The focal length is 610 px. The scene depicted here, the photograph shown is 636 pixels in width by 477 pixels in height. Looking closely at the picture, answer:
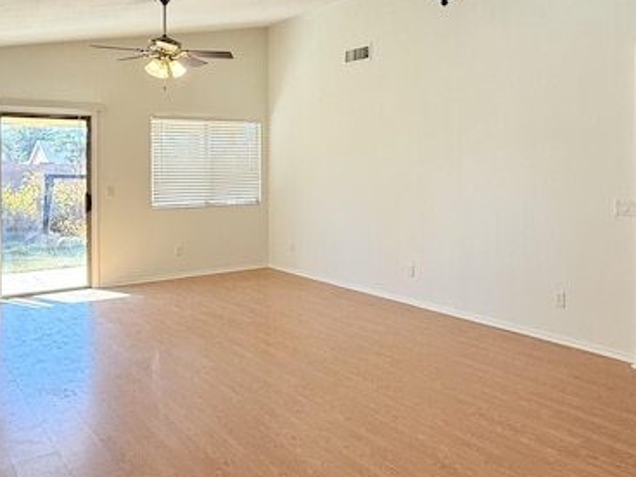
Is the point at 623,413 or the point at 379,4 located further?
the point at 379,4

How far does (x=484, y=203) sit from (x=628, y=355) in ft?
5.78

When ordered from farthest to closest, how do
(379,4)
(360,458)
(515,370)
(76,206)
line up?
1. (76,206)
2. (379,4)
3. (515,370)
4. (360,458)

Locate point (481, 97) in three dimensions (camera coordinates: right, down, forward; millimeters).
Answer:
(1504, -1293, 5369)

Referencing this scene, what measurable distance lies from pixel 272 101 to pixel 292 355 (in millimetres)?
4872

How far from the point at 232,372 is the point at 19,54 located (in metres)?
4.84

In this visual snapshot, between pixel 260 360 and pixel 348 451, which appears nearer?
pixel 348 451

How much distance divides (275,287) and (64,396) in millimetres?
3564

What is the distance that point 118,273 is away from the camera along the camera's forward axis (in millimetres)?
8021

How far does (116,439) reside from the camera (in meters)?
3.54

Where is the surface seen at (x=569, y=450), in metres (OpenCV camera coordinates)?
(1.29, 1.08, 3.14)

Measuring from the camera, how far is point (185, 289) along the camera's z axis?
764 centimetres

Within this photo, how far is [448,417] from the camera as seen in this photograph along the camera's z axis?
3613 mm

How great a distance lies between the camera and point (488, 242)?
5481 mm

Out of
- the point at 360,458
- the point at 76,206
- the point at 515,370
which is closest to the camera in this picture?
the point at 360,458

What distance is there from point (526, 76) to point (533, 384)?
2.52 m

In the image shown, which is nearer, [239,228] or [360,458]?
[360,458]

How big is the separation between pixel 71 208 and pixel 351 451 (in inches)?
222

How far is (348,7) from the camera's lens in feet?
22.9

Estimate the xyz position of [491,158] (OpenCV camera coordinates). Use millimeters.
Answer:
(1574, -725, 5327)

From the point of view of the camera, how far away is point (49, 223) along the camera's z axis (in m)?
7.60

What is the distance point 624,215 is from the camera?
4.32 meters

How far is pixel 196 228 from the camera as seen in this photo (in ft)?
28.0
